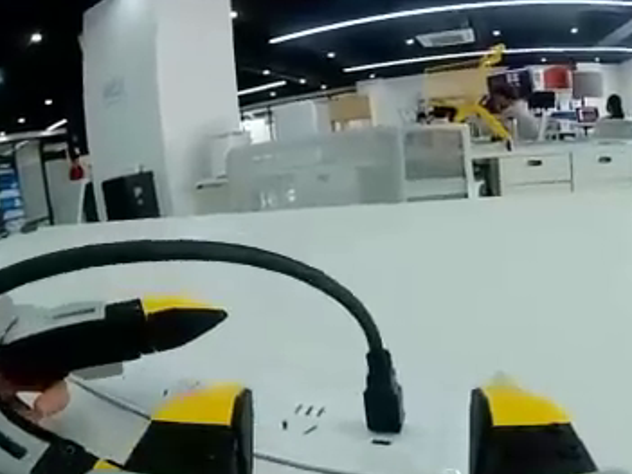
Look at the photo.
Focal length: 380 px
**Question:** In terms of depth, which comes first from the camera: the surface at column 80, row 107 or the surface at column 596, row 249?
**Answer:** The surface at column 596, row 249

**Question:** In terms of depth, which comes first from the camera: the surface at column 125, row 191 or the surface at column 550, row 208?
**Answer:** The surface at column 550, row 208

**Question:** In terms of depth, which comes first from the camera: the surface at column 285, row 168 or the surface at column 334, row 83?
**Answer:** The surface at column 285, row 168

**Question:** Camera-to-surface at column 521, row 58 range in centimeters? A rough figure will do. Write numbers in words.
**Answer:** Four hundred ninety-five centimetres

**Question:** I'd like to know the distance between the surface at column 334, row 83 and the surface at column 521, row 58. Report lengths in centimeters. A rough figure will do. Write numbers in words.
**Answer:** Three hundred eight centimetres

